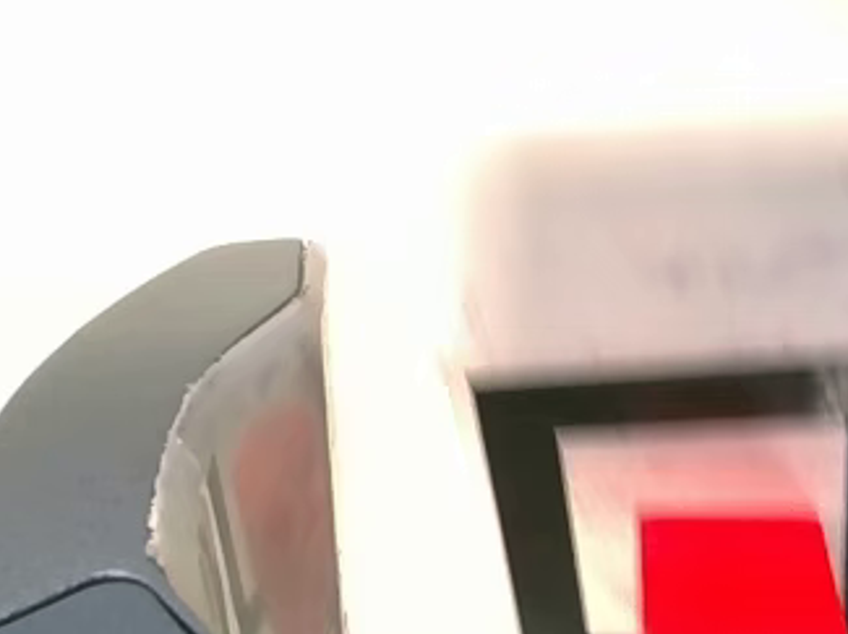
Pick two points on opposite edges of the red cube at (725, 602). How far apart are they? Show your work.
Actual span ≈ 4.0 cm
Endpoints: (640, 602), (838, 602)
Apparent span = 838 - 640 = 198 px
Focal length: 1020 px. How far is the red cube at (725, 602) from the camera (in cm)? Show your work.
Depth = focal length * actual span / apparent span = 1020 * 4.0 / 198 = 20.6 cm
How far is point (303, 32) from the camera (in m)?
0.199
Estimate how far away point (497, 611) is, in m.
0.275
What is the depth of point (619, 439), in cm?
23.4
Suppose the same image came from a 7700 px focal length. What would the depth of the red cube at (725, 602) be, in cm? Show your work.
Depth = focal length * actual span / apparent span = 7700 * 4.0 / 198 = 155.6 cm
